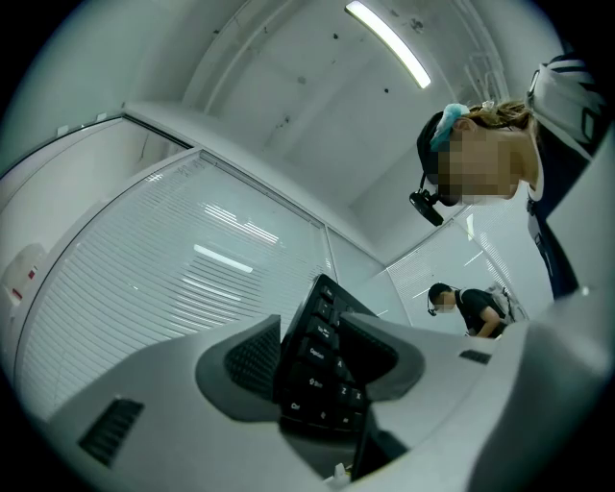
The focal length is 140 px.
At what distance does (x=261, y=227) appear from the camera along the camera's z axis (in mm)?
827

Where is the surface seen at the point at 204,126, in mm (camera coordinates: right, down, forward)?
(-1056, -1209, 1023)

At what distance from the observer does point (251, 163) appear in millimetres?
1149

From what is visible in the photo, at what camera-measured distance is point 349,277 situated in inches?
42.92

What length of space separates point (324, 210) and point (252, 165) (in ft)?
2.821

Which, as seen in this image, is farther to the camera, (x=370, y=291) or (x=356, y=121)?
(x=356, y=121)

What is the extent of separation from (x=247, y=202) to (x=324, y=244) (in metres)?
0.678

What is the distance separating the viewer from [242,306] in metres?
0.470

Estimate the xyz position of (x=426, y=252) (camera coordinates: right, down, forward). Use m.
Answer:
(1.499, 0.081, 1.563)

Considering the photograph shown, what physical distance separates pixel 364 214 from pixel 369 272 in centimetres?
146.7

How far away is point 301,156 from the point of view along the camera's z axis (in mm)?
2024

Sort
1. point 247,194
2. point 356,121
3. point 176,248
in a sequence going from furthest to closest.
point 356,121 > point 247,194 > point 176,248

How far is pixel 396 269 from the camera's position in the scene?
1793mm

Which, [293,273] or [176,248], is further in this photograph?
[293,273]

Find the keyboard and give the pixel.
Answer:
[321,365]

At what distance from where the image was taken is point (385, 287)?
4.840ft

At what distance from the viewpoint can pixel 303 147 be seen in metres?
1.942

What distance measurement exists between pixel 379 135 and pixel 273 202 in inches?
83.81
